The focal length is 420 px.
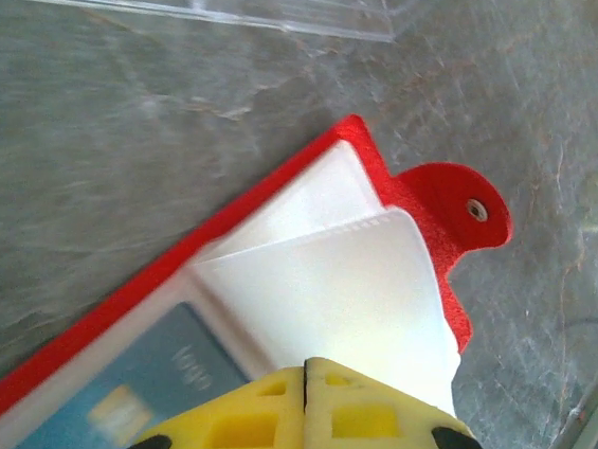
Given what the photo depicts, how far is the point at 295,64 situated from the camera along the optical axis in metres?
0.15

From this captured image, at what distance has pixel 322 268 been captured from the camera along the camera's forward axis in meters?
0.13

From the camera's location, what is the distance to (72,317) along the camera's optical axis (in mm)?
94

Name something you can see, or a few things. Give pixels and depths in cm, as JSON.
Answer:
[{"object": "red card holder", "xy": [419, 191], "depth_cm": 16.3}, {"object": "blue credit card", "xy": [153, 370], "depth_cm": 9.6}]

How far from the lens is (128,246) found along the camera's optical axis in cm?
10.4

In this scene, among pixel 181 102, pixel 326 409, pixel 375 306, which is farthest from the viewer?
pixel 375 306

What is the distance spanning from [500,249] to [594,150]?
8.55 inches

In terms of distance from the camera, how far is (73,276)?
9.5 centimetres

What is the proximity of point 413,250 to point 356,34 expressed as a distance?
3.59 inches

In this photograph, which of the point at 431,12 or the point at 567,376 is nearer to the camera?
the point at 431,12

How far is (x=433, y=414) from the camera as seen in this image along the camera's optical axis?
2.59 inches

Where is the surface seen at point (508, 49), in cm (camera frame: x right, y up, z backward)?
(13.8, 11.5, -27.1)

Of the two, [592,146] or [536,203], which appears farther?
[592,146]

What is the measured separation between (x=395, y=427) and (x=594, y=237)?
1.126 feet

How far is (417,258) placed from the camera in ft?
0.52

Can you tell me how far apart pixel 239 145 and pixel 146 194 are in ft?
0.11

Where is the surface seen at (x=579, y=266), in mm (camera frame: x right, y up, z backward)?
(205, -31, -298)

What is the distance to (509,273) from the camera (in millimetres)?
228
